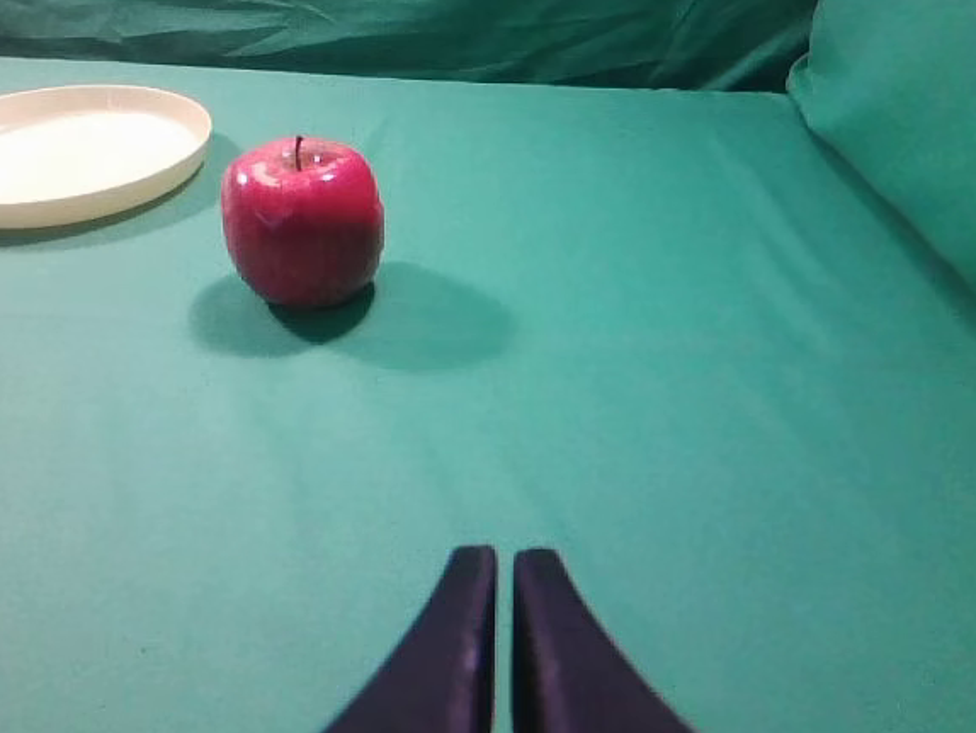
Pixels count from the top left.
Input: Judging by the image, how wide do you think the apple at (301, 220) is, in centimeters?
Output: 7.2
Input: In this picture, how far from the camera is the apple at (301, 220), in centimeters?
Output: 37.0
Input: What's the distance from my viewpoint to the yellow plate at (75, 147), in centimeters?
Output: 55.5
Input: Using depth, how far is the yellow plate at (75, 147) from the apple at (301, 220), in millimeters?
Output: 277
